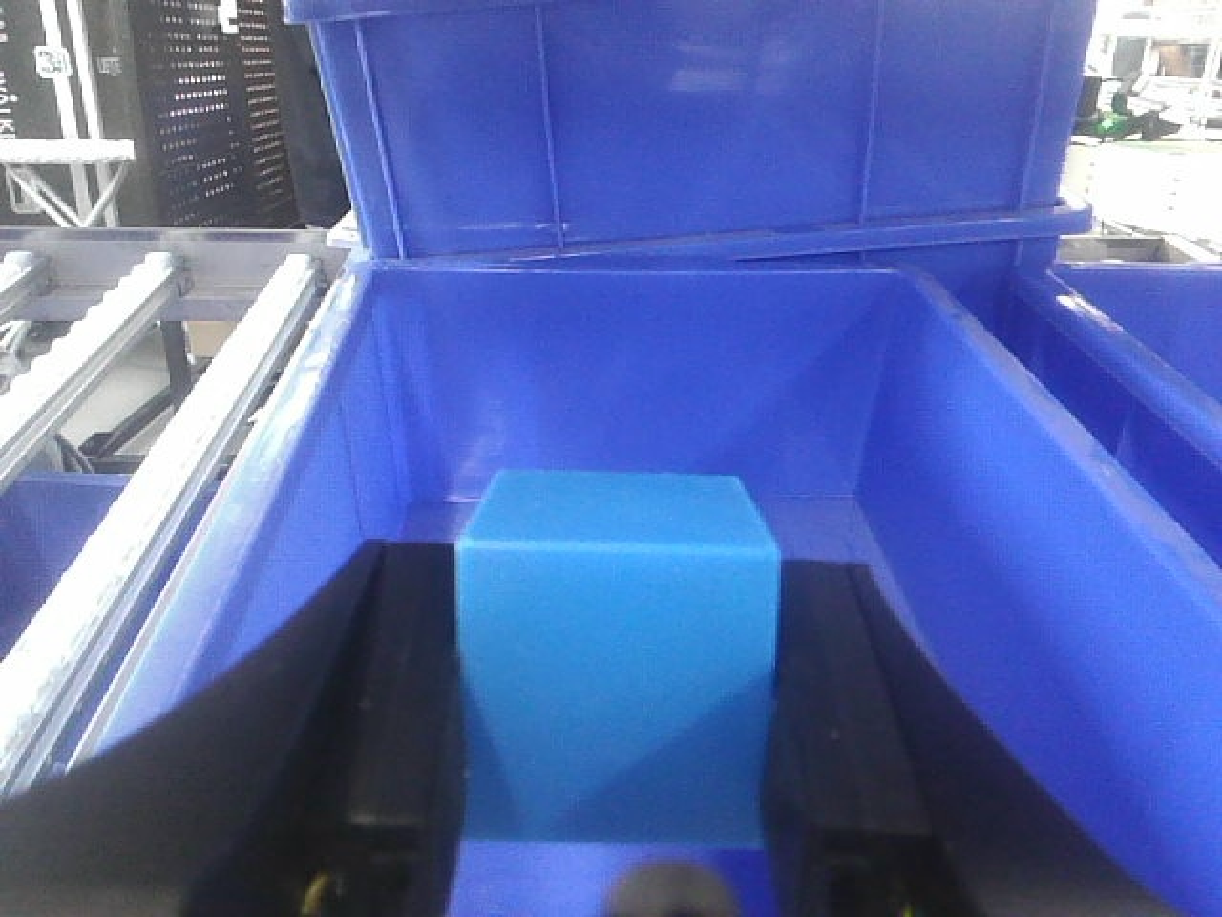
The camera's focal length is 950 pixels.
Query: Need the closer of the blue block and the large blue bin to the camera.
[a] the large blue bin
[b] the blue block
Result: [b] the blue block
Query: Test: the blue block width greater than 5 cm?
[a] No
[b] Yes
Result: [a] No
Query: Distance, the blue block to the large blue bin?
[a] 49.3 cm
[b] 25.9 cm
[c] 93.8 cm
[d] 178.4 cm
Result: [a] 49.3 cm
